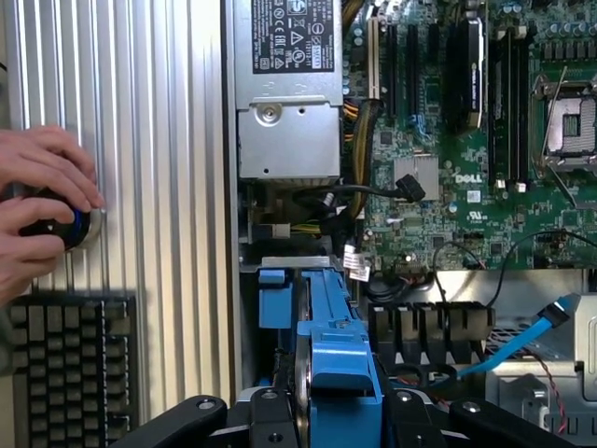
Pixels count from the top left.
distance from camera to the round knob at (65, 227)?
36.2 cm.

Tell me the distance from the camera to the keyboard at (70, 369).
37.7 cm.

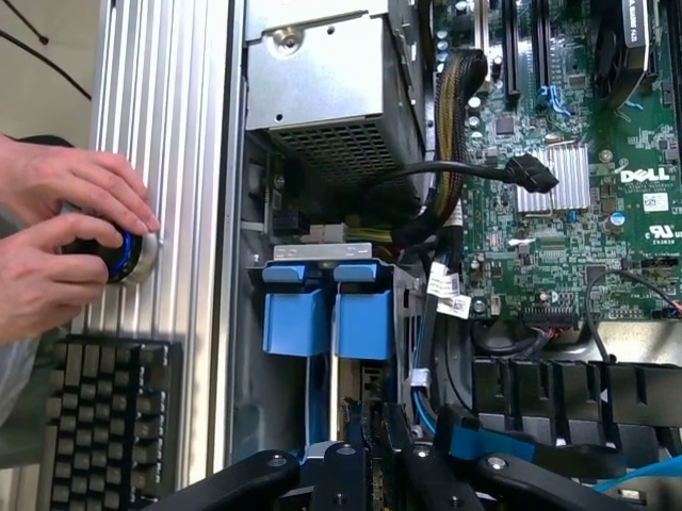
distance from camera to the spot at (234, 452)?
18.0 cm.

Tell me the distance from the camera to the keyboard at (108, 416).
35.0 cm.

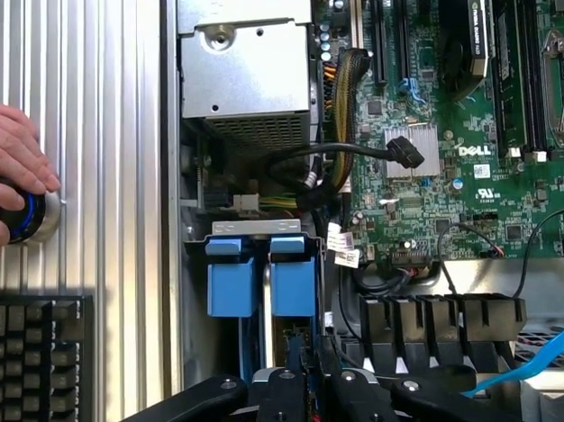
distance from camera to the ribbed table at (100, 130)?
35.9 cm.

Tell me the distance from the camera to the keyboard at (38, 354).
30.6 cm.

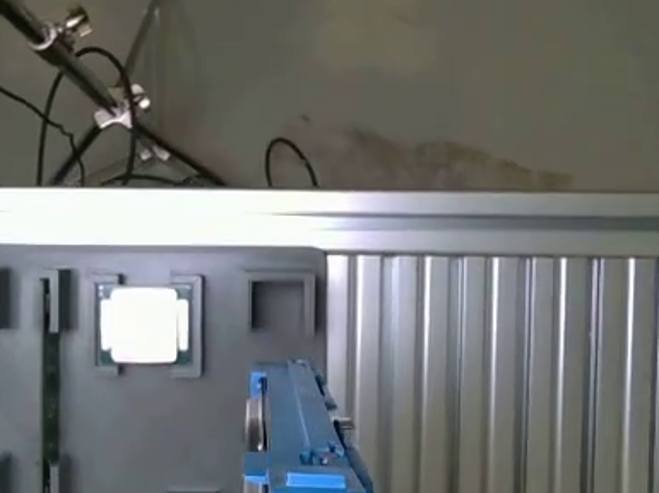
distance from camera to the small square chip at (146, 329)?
36.6 cm.

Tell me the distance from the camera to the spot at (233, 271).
38.6 cm.

